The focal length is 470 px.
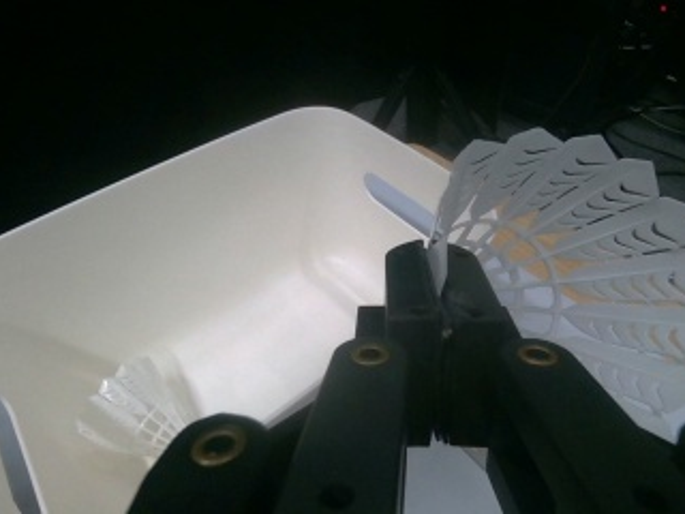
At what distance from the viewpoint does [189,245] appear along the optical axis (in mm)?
341

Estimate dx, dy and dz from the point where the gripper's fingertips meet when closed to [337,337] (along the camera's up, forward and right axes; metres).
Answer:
(-0.057, 0.261, -0.022)

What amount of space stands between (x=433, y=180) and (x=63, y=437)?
0.260 metres

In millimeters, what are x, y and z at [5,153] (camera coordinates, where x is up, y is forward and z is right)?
(227, 1071, -732)

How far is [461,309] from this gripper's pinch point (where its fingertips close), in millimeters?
31

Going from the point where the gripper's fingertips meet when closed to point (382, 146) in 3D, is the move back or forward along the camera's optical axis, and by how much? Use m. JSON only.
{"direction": "forward", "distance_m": 0.200}

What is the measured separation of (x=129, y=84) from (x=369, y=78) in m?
0.733

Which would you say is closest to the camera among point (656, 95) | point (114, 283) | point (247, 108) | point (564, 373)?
point (564, 373)

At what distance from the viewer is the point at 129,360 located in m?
0.359

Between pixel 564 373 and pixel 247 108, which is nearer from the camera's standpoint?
pixel 564 373

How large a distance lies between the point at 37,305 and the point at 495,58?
4.487ft

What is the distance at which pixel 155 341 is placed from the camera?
365mm

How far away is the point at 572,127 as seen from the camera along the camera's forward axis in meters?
1.451

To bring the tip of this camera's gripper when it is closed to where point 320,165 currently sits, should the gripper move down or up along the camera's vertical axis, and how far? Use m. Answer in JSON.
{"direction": "up", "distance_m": 0.077}

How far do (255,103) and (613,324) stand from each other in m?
1.347

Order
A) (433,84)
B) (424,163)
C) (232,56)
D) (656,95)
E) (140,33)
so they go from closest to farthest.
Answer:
(424,163) → (140,33) → (232,56) → (433,84) → (656,95)

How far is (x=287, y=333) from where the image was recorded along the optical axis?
38.1 centimetres

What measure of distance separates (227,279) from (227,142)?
114 millimetres

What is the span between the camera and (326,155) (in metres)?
0.356

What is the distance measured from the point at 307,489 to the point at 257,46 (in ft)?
4.509

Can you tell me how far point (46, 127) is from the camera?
1.085 metres

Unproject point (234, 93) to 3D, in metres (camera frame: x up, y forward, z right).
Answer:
(0.451, 1.305, -0.294)

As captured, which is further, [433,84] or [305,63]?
[433,84]

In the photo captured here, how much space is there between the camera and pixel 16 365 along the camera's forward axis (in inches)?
10.96

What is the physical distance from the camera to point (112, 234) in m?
0.300

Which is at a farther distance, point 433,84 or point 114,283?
point 433,84

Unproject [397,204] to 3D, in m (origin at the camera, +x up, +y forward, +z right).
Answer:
(0.041, 0.360, 0.043)
